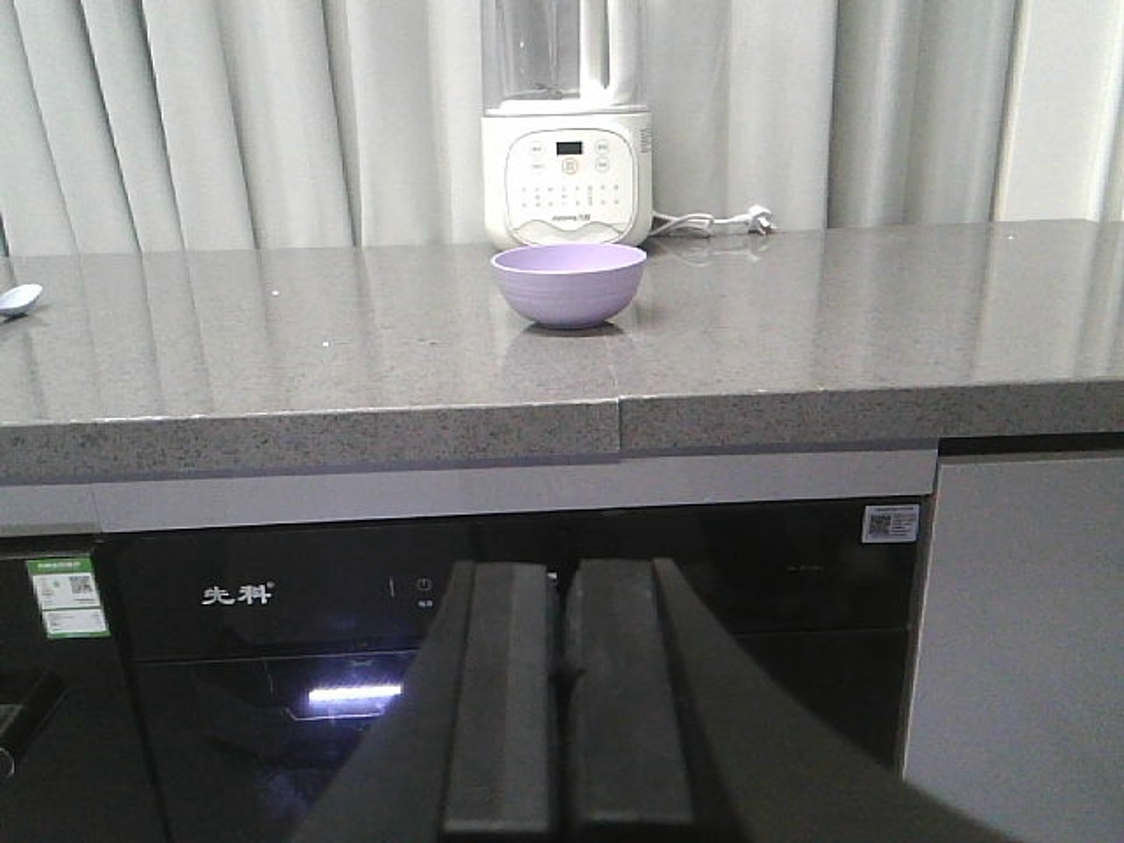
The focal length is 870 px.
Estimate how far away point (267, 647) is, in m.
0.659
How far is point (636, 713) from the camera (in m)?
0.084
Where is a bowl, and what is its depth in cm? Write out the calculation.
Location: (559, 285)
Opposite edges: (497, 286), (638, 286)
Apparent size = 638 − 497 = 141 px
Real size ≈ 11.8 cm
Distance = focal length × real size ÷ apparent size = 870 × 11.8 ÷ 141 = 72.8 cm
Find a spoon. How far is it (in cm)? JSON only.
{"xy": [21, 297], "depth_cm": 86.0}
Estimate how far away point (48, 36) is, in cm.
108.3
